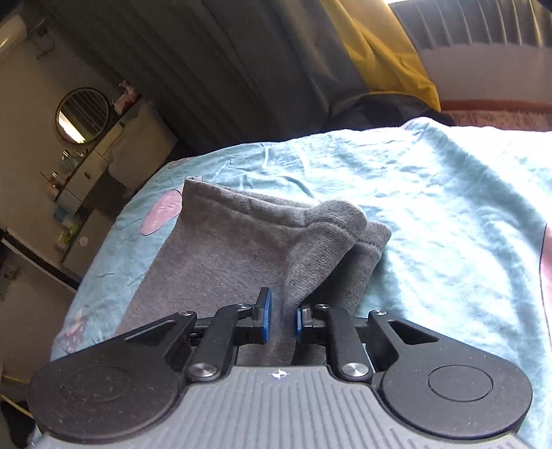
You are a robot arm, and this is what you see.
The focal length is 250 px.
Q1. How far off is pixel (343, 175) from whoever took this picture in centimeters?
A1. Estimated at 22 cm.

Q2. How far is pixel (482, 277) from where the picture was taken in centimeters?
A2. I'd estimate 10 cm.

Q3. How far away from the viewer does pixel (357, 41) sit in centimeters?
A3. The camera is 61 cm from pixel (357, 41).

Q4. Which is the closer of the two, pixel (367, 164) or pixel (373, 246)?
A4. That's pixel (373, 246).

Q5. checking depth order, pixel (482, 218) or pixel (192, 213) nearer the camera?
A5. The nearer one is pixel (482, 218).

